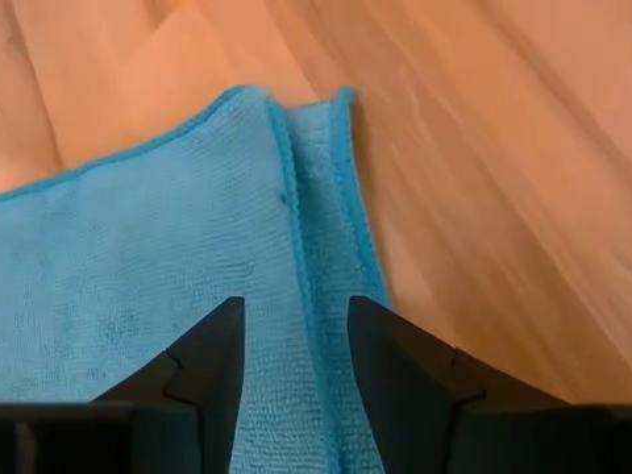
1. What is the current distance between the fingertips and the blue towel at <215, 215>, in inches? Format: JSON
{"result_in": 2.4}
